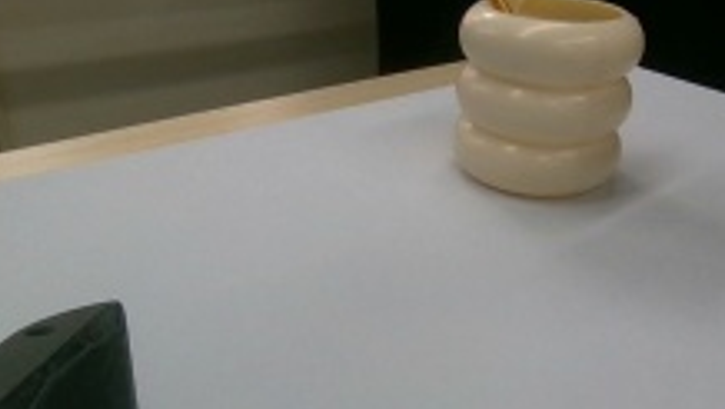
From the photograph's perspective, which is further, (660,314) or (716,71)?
(716,71)

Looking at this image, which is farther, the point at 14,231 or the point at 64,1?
the point at 64,1

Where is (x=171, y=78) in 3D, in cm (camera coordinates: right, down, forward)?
(-42.4, -27.8, 168.0)

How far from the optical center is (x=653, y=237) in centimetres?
37.8

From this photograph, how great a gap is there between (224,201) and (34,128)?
1.28m

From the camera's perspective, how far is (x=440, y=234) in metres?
0.38

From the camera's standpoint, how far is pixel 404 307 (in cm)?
31.6

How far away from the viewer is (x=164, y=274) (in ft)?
1.11

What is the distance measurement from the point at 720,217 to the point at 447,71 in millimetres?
367

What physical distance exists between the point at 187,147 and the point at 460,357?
10.40 inches

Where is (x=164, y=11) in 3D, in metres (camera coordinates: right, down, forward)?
(-0.420, -0.409, 1.623)

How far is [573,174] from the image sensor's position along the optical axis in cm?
40.9

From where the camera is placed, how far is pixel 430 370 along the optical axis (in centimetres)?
27.7

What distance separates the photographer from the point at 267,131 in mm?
507

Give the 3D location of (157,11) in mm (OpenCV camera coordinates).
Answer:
(-432, -406, 1613)

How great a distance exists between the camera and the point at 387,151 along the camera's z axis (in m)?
0.48

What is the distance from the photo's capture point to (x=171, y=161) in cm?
45.9

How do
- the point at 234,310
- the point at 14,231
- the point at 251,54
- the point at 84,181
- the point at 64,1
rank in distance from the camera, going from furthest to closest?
1. the point at 251,54
2. the point at 64,1
3. the point at 84,181
4. the point at 14,231
5. the point at 234,310

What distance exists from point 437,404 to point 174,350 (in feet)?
0.35

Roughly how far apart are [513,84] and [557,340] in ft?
0.52

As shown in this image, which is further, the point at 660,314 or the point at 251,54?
the point at 251,54

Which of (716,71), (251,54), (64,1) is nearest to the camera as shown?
(716,71)

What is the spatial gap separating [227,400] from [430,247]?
14.2 centimetres
